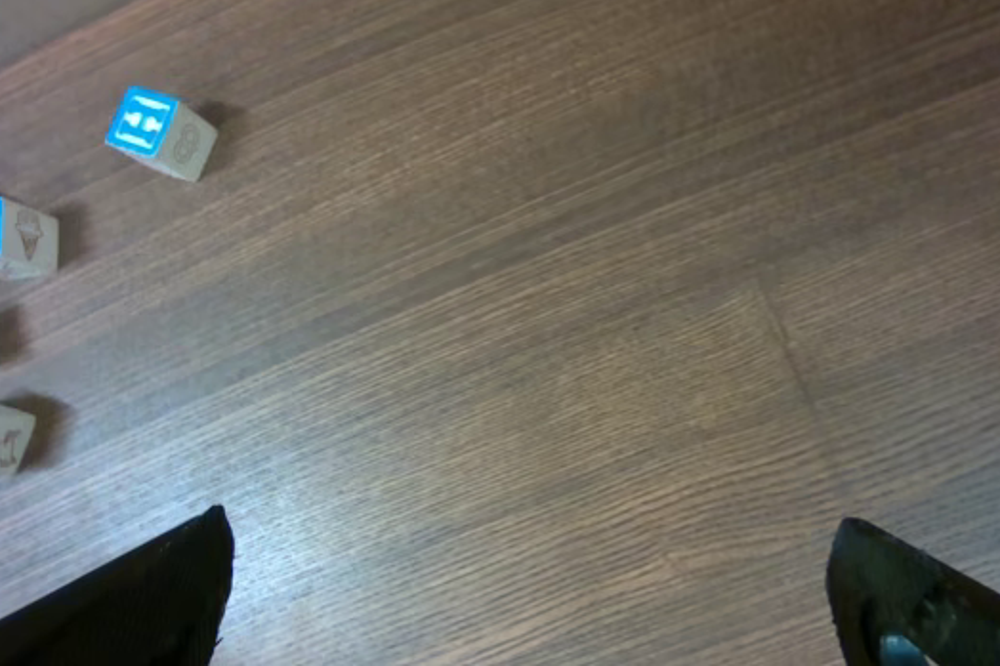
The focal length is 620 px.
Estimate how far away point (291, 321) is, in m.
0.290
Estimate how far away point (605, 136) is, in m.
0.285
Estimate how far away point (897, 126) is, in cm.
26.6
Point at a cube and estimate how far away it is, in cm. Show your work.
Location: (161, 134)
Edges: (147, 165), (179, 101)
Size in the image = √((179 - 147)² + (165 - 101)²) = 72 px
Real size ≈ 3.3 cm
Depth = focal length · real size / size in the image = 620 · 3.3 / 72 = 28.4 cm
